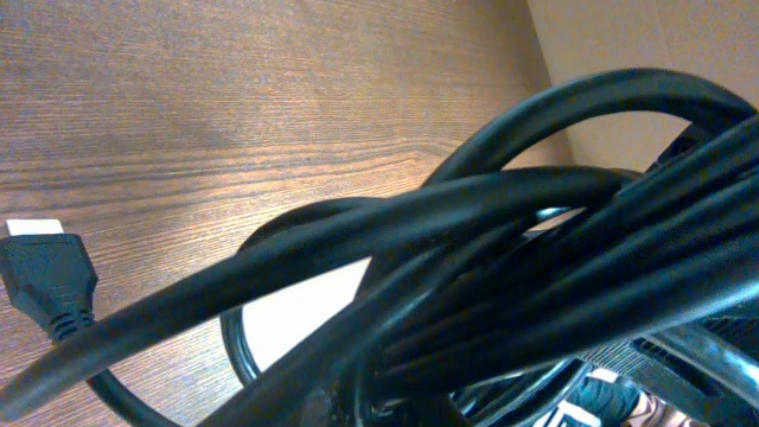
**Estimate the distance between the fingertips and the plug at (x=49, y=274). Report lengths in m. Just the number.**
0.113

